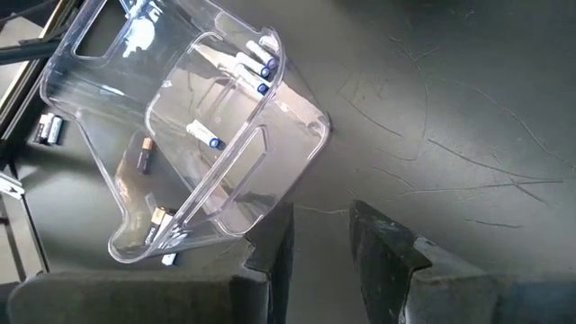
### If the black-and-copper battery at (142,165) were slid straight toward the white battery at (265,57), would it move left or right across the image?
right

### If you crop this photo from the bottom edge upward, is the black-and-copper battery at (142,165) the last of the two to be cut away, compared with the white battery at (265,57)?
no

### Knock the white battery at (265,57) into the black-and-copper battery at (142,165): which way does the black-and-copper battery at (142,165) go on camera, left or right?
left

